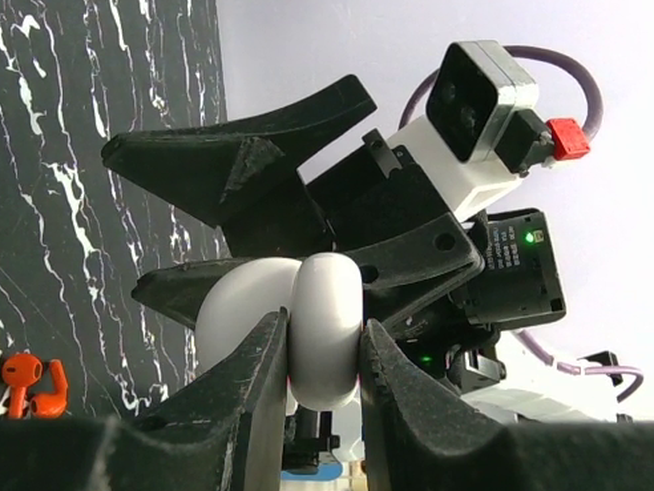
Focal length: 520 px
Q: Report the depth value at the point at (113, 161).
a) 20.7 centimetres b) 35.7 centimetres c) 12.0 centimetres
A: a) 20.7 centimetres
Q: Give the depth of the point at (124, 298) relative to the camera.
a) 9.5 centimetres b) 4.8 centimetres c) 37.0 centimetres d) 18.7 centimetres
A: c) 37.0 centimetres
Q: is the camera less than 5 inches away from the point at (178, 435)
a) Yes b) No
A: a) Yes
